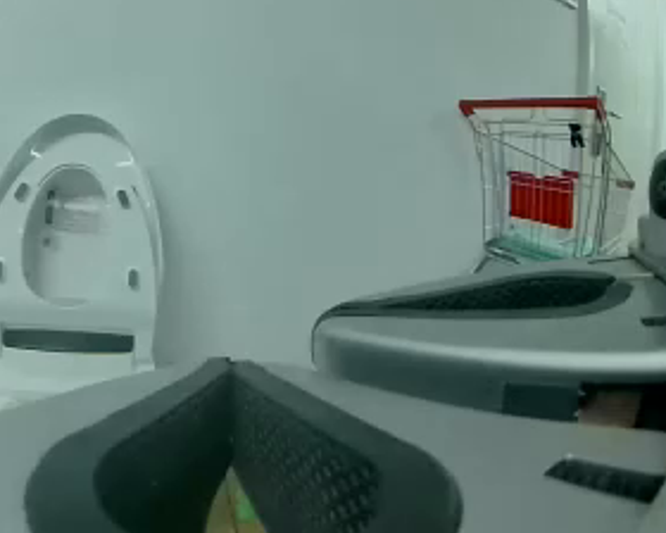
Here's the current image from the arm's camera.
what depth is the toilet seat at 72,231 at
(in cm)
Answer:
Approximately 68.9 centimeters.
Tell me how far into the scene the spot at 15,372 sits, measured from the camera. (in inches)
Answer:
Approximately 23.0 inches.
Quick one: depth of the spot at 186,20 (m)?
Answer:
Approximately 0.709 meters.
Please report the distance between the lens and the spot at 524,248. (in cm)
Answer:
Approximately 124.0 centimeters.
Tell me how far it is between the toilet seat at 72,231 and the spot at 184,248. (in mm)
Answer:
Approximately 295 millimeters.
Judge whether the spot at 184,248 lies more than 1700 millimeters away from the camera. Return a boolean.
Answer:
False
